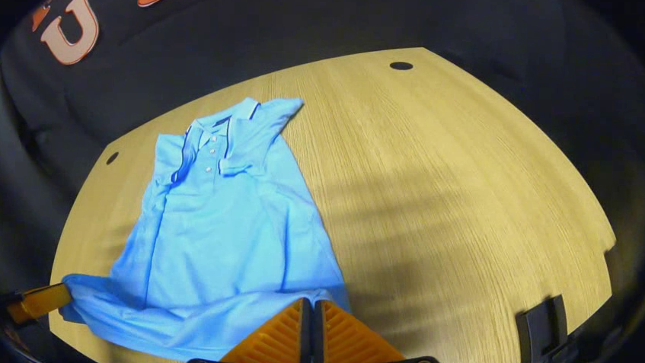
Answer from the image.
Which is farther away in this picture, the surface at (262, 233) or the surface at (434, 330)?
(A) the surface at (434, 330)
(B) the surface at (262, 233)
(B)

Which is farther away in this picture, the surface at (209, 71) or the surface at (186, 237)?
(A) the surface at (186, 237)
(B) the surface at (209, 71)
(B)

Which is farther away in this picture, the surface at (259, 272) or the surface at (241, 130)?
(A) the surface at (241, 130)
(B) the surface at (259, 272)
(A)

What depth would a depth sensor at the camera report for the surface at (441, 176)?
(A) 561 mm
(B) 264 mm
(B)

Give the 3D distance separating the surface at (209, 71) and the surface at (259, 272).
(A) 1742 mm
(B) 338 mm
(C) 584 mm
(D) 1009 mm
(C)

